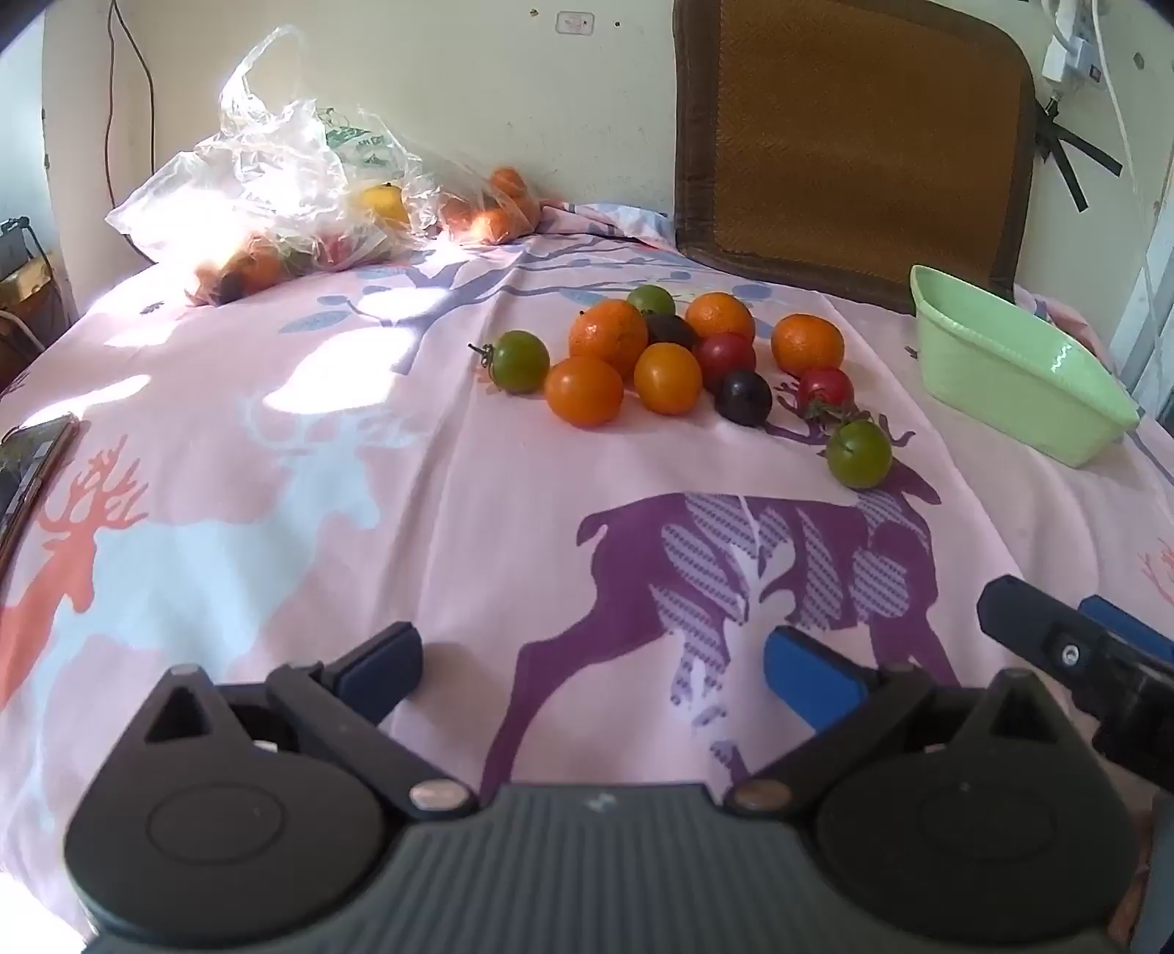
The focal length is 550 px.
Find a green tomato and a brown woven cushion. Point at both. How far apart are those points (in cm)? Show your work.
Green tomato: at (658, 299), depth ~ 27.8 cm
Brown woven cushion: at (853, 144), depth ~ 38.8 cm
Offset in the image plane ~ 30.5 cm
Depth offset = 38.8 - 27.8 = 11.0 cm
Distance = sqrt(offset in the image plane**2 + depth offset**2) = sqrt(30.5**2 + 11.0**2) = 32.4 cm
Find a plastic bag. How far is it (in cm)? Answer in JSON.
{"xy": [263, 207], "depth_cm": 33.0}
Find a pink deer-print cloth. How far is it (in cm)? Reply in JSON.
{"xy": [295, 468], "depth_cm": 19.1}
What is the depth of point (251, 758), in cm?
5.7
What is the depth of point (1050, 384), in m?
0.221
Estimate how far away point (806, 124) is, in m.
0.385
